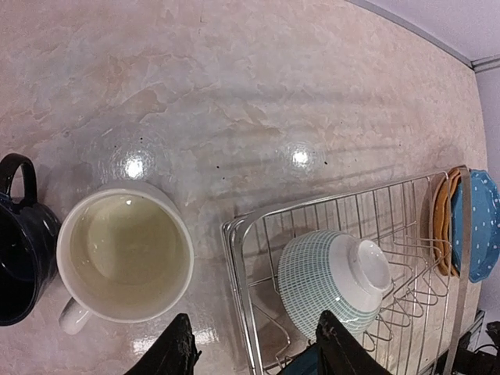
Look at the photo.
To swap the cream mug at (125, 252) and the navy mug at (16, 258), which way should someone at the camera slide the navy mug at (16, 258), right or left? right
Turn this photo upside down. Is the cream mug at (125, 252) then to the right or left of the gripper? right
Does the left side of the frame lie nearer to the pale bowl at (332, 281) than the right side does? no
